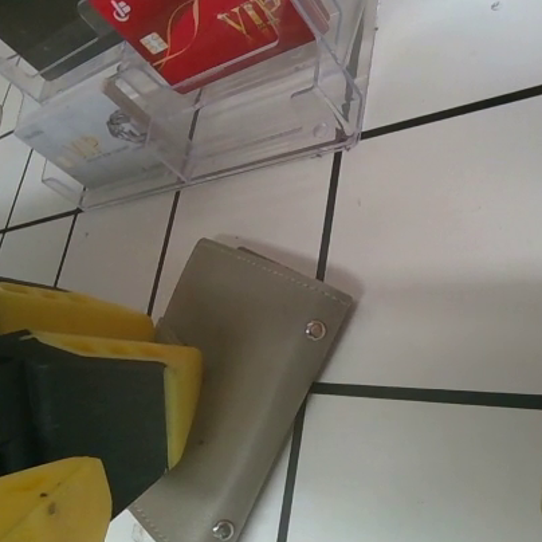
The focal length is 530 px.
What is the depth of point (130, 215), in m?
0.294
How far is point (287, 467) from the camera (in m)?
0.181
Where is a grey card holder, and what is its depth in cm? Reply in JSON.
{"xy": [264, 322], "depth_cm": 19.0}
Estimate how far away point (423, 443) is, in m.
0.156
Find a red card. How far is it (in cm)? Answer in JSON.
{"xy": [204, 19], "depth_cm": 20.9}
